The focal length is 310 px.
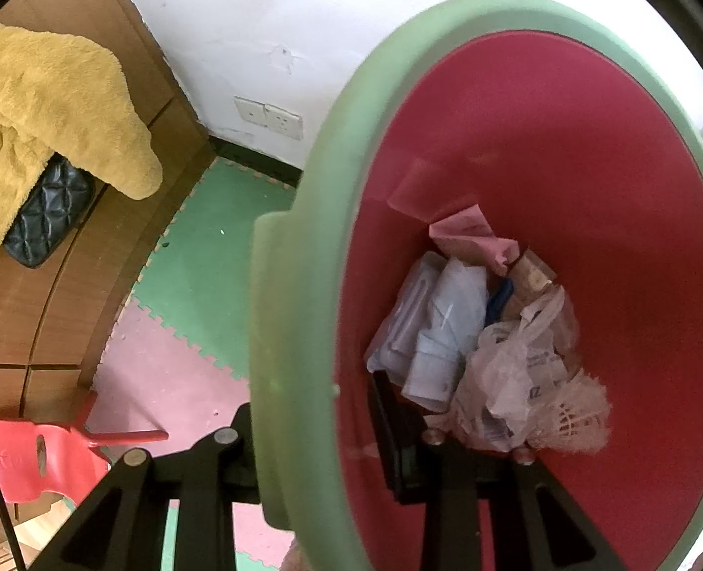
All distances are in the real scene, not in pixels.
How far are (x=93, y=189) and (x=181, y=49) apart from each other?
1.121ft

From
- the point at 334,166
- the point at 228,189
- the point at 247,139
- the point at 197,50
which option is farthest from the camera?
the point at 228,189

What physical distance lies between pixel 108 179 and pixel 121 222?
0.313 meters

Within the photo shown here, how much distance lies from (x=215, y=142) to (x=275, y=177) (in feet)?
0.793

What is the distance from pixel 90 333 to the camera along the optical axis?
68.2 cm

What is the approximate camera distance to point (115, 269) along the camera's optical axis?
69.3 centimetres

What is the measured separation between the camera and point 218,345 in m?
0.851

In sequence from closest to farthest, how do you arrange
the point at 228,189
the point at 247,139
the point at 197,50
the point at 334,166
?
the point at 334,166, the point at 197,50, the point at 247,139, the point at 228,189

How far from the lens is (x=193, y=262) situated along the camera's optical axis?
88.0 cm

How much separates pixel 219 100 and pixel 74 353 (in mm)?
811

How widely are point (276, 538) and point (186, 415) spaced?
1.677 ft

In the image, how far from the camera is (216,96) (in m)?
0.583

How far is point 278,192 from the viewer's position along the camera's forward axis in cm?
92.2

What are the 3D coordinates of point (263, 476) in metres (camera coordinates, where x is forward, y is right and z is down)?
(0.061, -0.020, 0.045)

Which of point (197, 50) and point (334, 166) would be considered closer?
point (334, 166)

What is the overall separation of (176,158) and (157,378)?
68.4 centimetres

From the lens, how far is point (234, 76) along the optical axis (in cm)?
49.4

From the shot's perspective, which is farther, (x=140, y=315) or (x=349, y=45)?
(x=140, y=315)

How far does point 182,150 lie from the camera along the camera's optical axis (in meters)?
0.734

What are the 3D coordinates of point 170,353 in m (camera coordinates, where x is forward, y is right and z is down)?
(0.839, -0.566, 0.212)

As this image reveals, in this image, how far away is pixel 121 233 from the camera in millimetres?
652

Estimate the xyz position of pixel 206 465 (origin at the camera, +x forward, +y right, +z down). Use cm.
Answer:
(6.0, -3.5, 4.4)

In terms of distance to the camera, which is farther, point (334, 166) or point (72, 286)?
point (72, 286)
